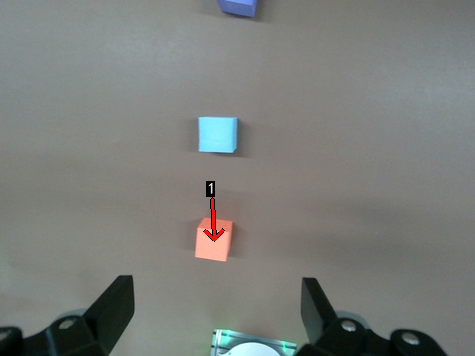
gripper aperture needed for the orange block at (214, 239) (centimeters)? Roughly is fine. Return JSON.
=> {"result_cm": 7}
